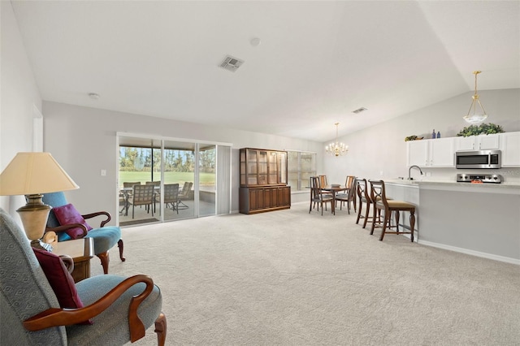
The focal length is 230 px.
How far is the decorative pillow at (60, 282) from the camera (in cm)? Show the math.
Opposite edges: (43, 249), (73, 309)
Physical size ≈ 30.8 cm
Size in pixels = √((73 - 43)² + (309 - 249)²) = 67 px
Distance = focal length × physical size / size in pixels = 230 × 30.8 / 67 = 105.7 cm
